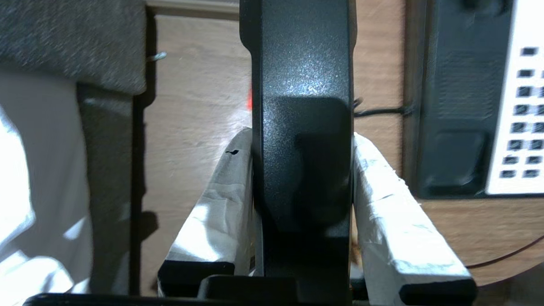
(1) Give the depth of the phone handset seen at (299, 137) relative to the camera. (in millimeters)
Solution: 88
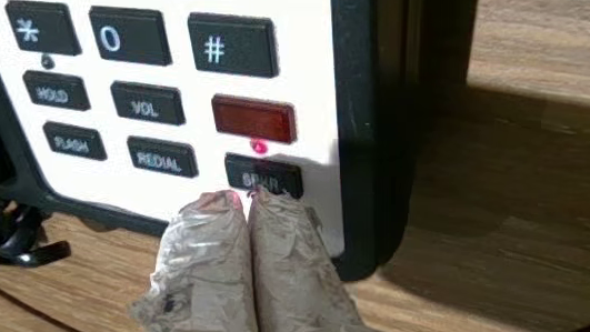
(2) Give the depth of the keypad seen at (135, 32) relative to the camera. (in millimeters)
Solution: 125
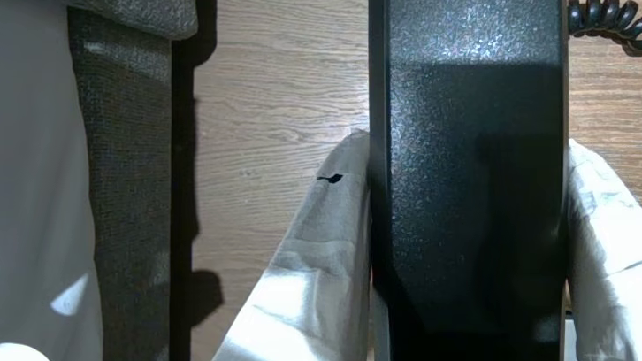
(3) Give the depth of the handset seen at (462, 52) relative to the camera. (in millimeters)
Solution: 86
